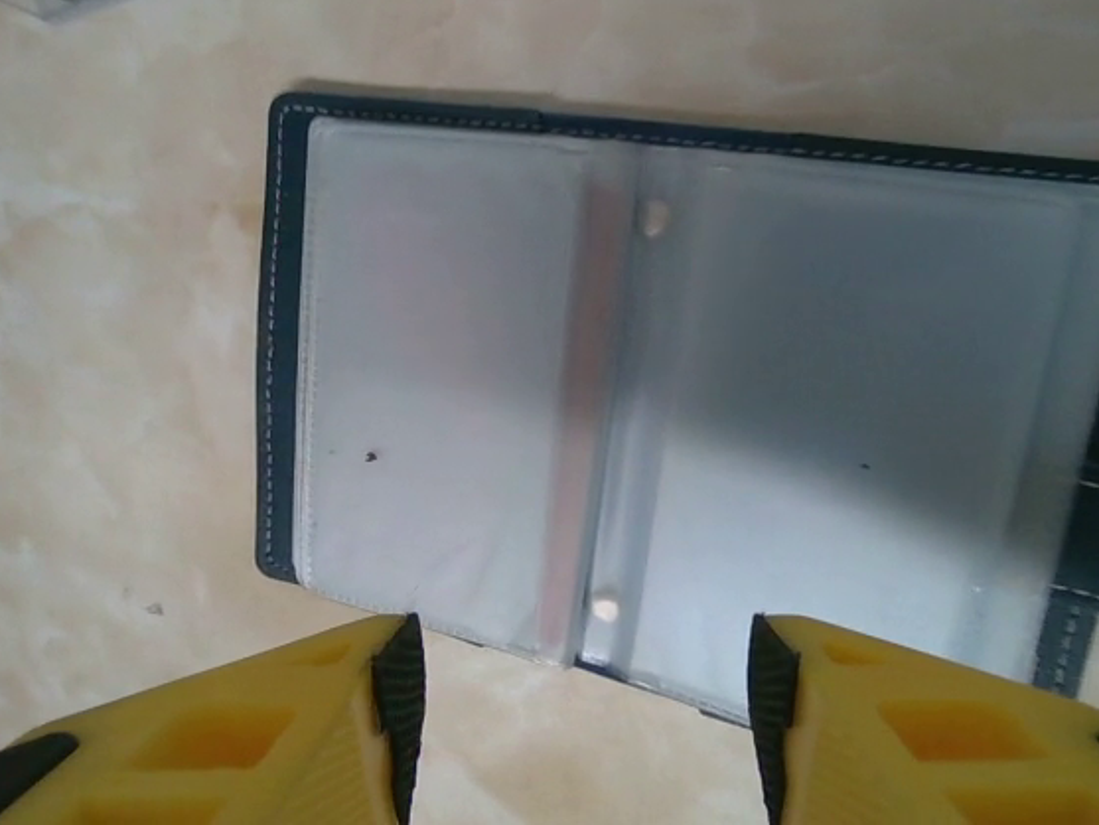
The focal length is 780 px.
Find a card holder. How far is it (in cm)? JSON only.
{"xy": [614, 389], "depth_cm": 13.3}
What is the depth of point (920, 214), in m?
0.11
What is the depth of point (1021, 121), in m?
0.12
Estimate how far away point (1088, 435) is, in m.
0.11
